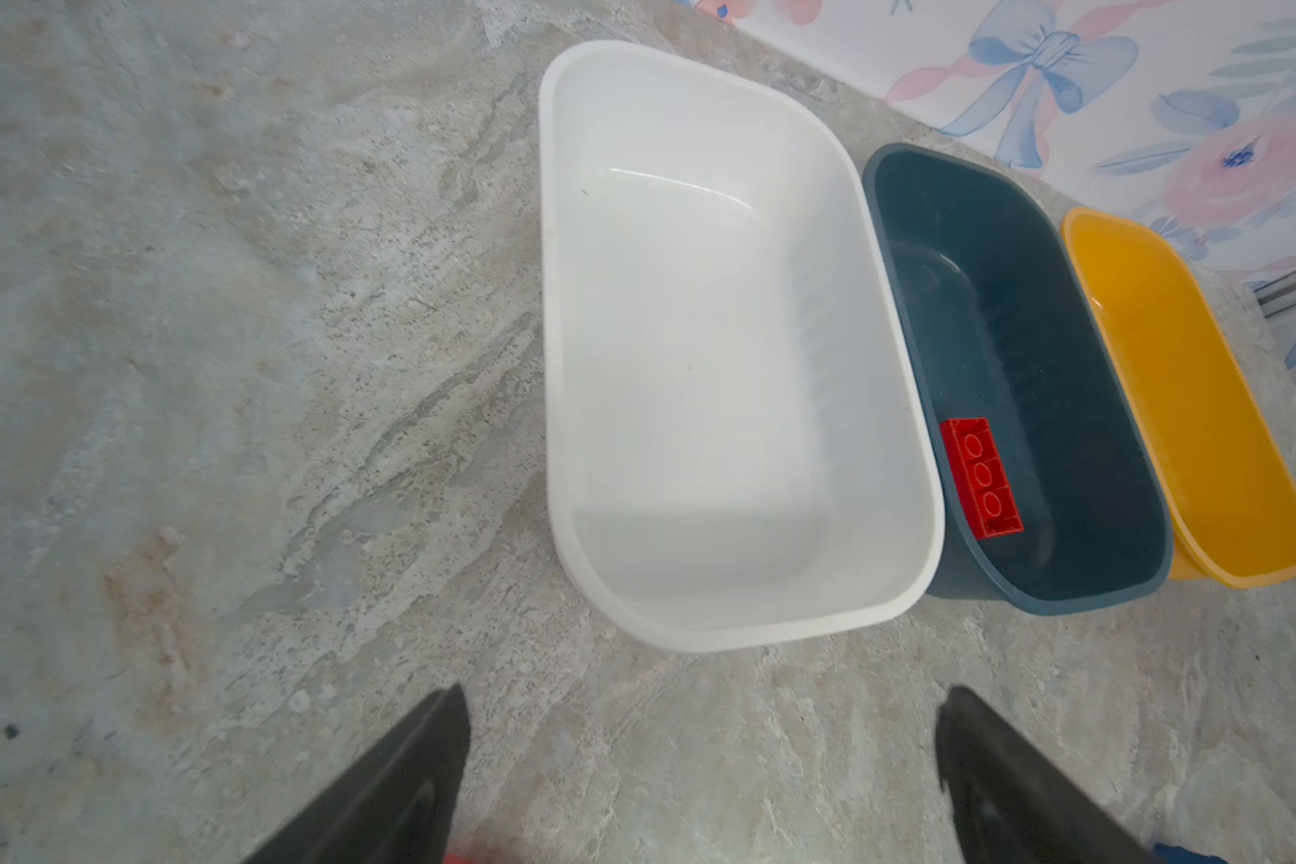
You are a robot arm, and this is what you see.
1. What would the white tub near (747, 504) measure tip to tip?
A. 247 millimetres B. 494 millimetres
A
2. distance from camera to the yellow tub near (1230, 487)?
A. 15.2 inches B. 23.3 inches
A
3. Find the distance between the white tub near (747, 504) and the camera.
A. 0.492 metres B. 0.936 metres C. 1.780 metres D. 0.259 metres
D
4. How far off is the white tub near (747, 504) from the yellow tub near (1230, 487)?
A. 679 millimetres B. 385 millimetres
B
